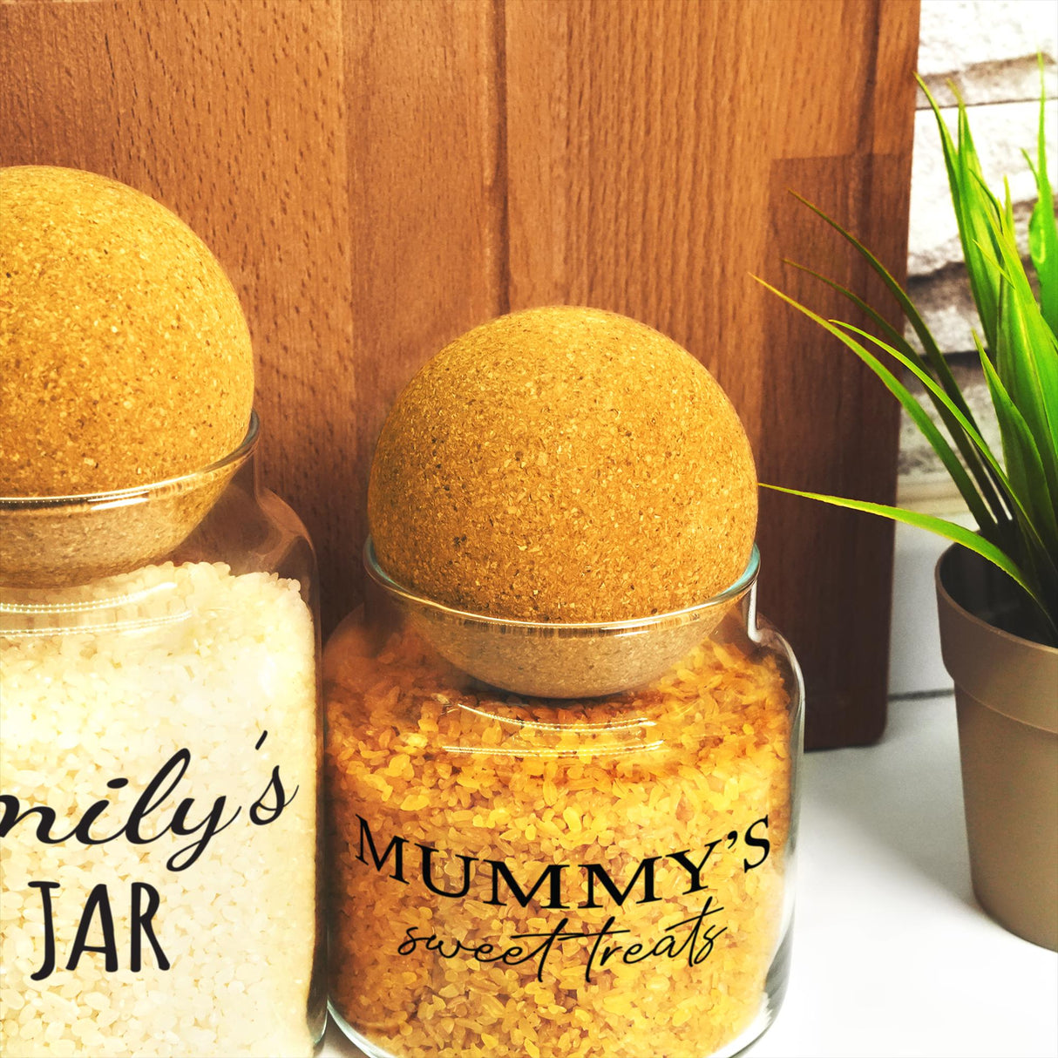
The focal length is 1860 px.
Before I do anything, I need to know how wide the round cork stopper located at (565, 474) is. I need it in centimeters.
8.4
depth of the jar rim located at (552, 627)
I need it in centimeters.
40.4
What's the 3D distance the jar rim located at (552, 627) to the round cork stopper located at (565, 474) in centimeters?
3.4
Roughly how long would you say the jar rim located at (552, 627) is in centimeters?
8.5
